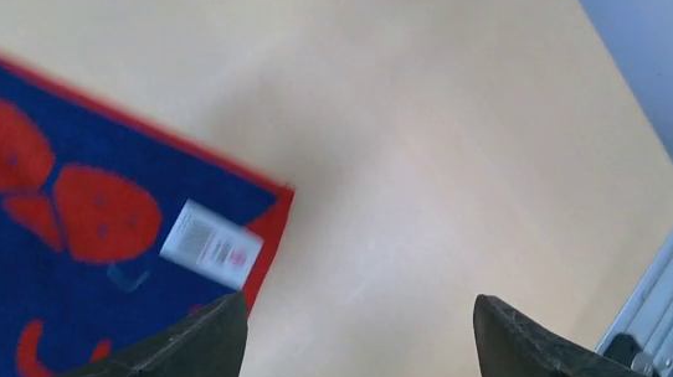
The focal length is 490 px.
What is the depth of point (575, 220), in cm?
41.4
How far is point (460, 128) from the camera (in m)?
0.363
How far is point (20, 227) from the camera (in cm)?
23.7
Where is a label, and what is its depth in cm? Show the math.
Position in the image: (210, 244)
Edges: (172, 226), (251, 268)
Span in the image = √((251 - 172)² + (268 - 226)²) = 89 px
True span ≈ 5.0 cm
Distance = focal length × true span / span in the image = 490 × 5.0 / 89 = 27.5 cm
